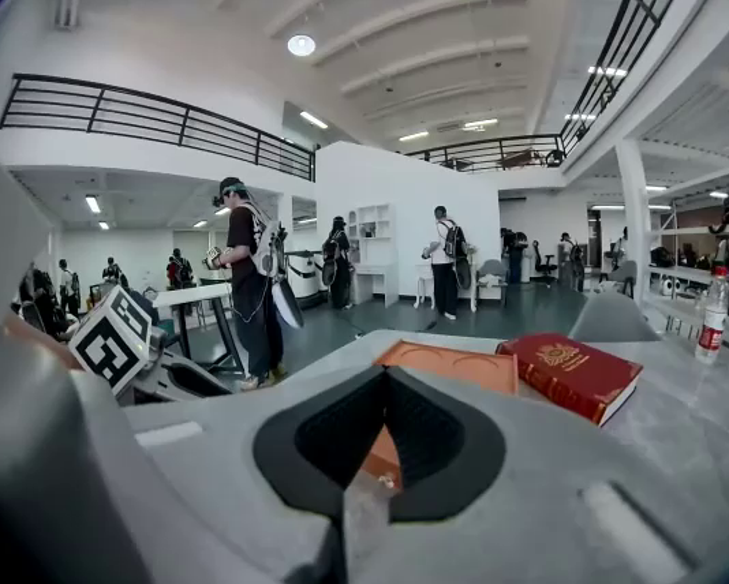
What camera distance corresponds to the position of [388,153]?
3385mm

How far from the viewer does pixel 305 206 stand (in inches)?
211.45

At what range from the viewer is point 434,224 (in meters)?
3.34

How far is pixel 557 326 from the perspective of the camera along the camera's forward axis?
1.95 metres

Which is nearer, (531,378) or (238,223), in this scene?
(531,378)

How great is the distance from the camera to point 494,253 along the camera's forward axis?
2912 mm

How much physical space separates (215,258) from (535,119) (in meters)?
7.97

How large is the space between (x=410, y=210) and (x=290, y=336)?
9.350 feet

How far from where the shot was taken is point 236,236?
131.0cm

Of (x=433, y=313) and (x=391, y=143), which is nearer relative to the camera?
(x=433, y=313)

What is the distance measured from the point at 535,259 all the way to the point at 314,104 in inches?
292.61

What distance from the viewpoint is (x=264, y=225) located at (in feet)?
4.82

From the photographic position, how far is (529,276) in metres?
4.27

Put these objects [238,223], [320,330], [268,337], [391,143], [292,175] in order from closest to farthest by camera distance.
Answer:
1. [238,223]
2. [268,337]
3. [320,330]
4. [292,175]
5. [391,143]

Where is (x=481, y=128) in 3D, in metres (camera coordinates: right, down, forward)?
(4.066, -5.750, 5.237)

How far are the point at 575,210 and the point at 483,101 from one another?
15.046 ft

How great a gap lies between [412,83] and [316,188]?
4.47 metres

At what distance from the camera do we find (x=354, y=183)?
3918 mm

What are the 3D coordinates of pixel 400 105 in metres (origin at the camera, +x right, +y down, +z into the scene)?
(1.049, -6.090, 5.090)

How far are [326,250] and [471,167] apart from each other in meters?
4.34

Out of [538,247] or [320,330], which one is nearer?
[320,330]

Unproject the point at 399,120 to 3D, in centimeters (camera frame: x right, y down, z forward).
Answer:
(114.9, -627.4, 597.3)

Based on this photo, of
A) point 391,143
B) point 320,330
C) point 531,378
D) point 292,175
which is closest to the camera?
point 531,378
